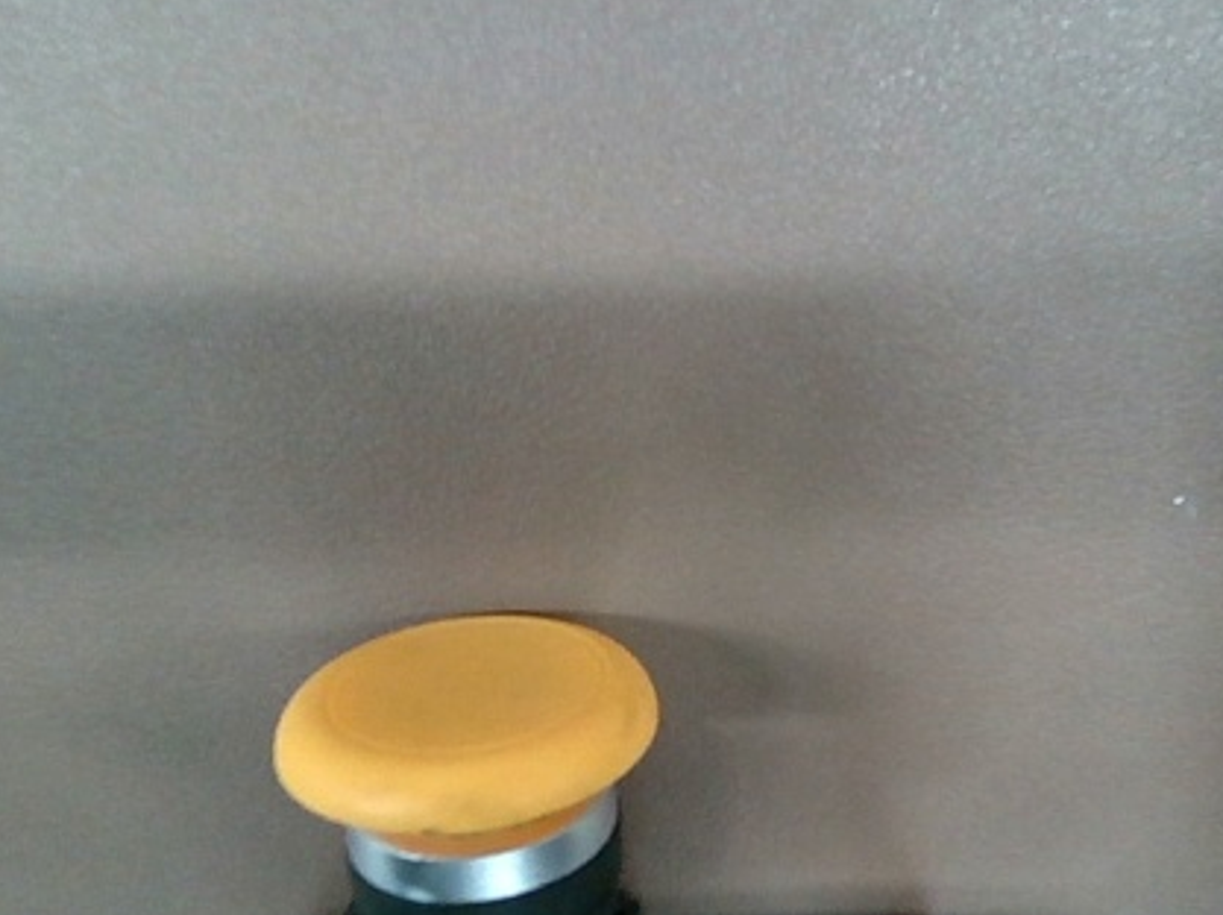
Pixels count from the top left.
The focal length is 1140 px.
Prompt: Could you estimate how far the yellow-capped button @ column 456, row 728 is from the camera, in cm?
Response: roughly 11.4 centimeters

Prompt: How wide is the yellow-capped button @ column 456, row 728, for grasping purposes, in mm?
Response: roughly 38 millimeters

